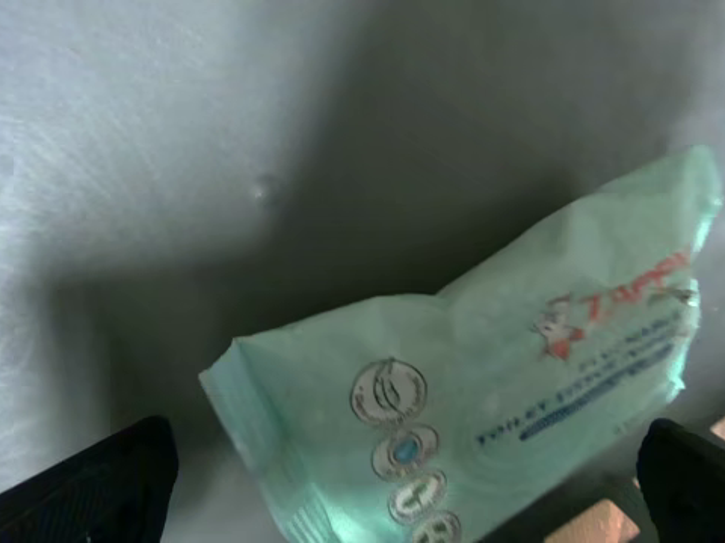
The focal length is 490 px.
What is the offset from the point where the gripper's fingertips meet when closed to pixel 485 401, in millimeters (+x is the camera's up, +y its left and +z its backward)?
(7, -18, -2)

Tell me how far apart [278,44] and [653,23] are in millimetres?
102

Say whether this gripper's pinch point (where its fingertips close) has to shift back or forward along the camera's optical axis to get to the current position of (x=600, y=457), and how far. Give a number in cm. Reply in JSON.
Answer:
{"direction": "forward", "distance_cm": 4.9}

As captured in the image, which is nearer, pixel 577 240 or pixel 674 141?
pixel 577 240

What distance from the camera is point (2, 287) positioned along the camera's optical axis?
9.3cm

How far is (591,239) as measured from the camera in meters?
0.101

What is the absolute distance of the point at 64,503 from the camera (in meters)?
0.072

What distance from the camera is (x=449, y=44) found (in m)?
0.109

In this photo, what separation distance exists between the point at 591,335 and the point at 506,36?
7.2 cm

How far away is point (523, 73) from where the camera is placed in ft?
0.383

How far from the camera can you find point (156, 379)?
0.346ft

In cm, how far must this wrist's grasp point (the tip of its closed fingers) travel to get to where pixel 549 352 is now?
3.6

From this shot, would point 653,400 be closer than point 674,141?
Yes

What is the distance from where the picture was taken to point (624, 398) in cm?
10.8

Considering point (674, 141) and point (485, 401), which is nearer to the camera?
point (485, 401)

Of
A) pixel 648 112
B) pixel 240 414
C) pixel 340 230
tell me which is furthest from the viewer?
pixel 648 112

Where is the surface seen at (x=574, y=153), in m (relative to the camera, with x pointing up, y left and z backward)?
(0.032, -0.057, -0.127)

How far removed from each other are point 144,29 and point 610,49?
0.363ft

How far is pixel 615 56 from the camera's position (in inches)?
4.90

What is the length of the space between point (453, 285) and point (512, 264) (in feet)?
0.043

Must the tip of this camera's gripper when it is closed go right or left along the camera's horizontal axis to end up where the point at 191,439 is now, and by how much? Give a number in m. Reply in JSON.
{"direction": "left", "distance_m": 0.044}

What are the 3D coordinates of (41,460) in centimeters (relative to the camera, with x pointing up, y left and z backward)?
(-3.7, 6.3, -10.2)

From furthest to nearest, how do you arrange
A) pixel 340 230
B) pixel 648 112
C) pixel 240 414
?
1. pixel 648 112
2. pixel 340 230
3. pixel 240 414

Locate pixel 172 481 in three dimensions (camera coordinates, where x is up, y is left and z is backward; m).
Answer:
(-0.045, 0.040, -0.107)

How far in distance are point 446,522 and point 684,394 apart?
0.110 meters

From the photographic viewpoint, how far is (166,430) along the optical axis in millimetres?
103

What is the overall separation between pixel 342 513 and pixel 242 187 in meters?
0.067
